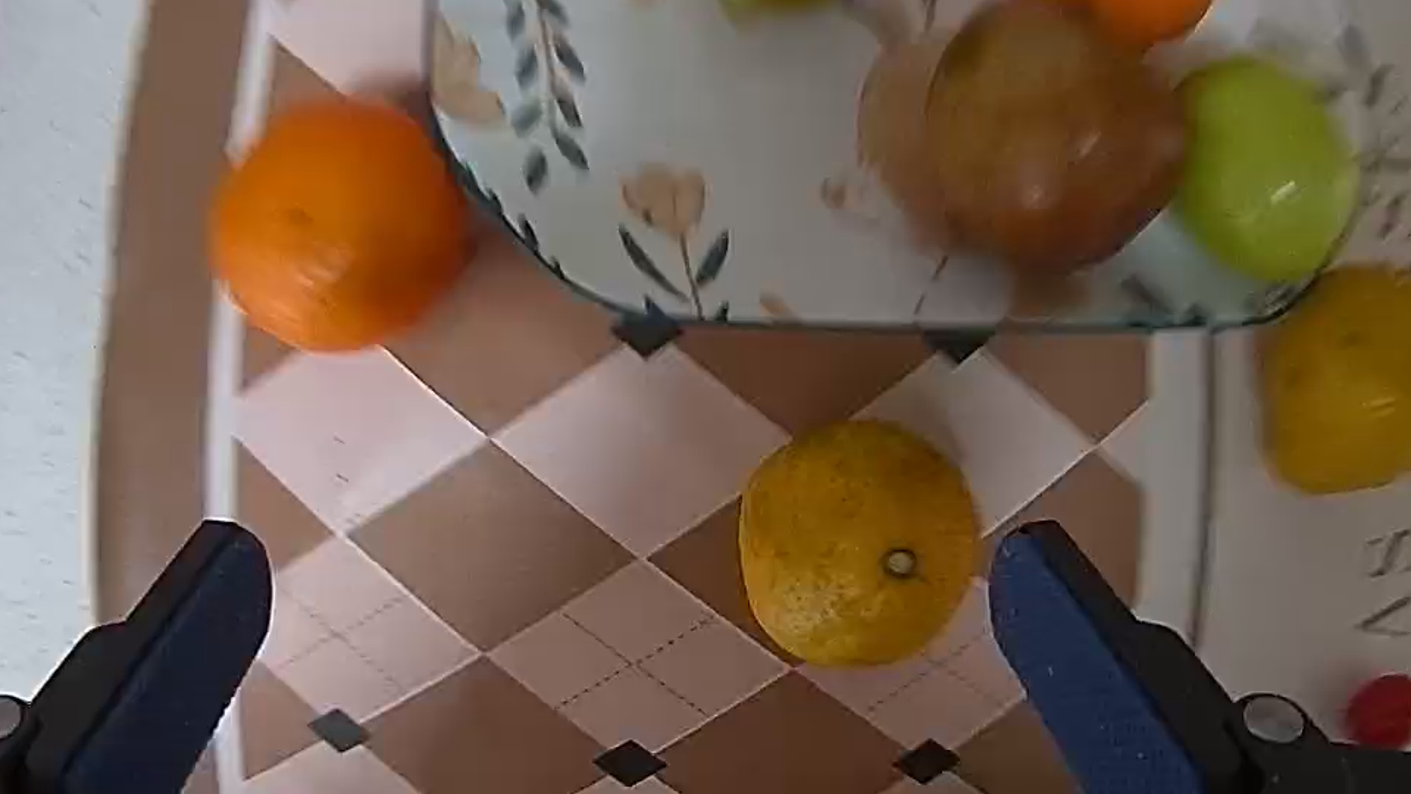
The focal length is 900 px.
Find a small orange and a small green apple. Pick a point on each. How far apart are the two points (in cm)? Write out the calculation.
Small orange: pixel (337, 227), depth ~ 19.6 cm
Small green apple: pixel (1267, 193), depth ~ 17.7 cm
Offset in the image plane ~ 21.9 cm
Depth offset = 19.6 - 17.7 = 1.9 cm
Straight-line distance = sqrt(offset in the image plane**2 + depth offset**2) = sqrt(21.9**2 + 1.9**2) = 22.0 cm
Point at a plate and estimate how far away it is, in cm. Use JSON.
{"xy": [672, 147], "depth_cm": 23.3}
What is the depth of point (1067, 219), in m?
0.179
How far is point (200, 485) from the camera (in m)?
0.237
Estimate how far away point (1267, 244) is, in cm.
18.0
